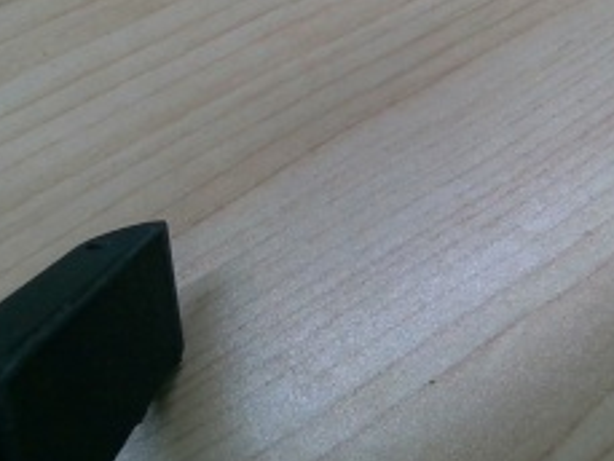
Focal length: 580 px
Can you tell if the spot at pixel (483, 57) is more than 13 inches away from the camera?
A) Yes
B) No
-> B
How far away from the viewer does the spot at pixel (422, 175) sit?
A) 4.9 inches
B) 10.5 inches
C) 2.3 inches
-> A
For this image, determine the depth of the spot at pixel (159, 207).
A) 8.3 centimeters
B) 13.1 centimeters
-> B
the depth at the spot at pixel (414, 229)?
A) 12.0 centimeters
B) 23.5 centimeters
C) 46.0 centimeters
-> A
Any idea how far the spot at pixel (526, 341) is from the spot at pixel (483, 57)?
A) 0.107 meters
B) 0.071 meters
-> B
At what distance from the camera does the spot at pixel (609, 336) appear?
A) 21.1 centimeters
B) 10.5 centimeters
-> B
